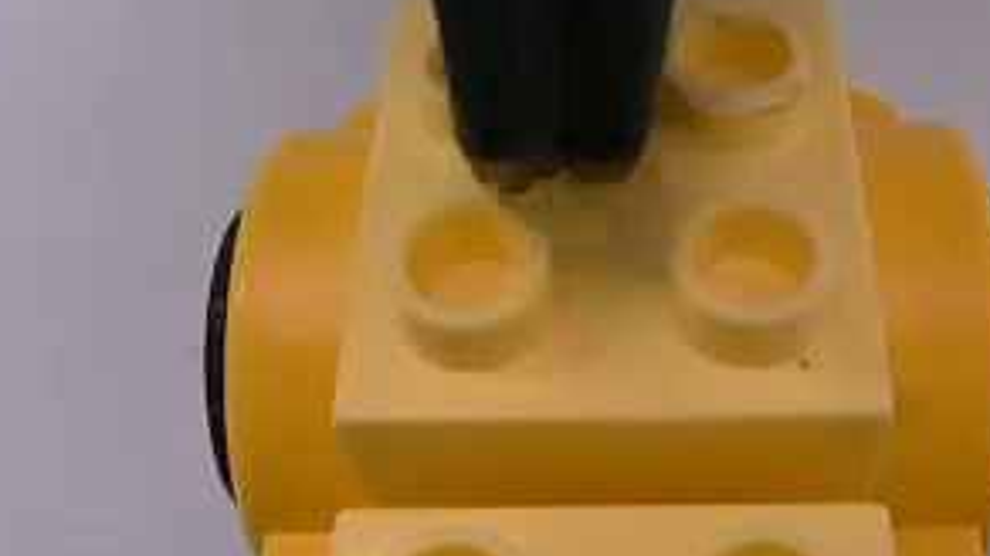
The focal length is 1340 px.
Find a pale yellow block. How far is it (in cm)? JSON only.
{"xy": [662, 337], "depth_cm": 8.1}
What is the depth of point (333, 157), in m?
0.099
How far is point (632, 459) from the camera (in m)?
0.080
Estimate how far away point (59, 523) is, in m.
0.118
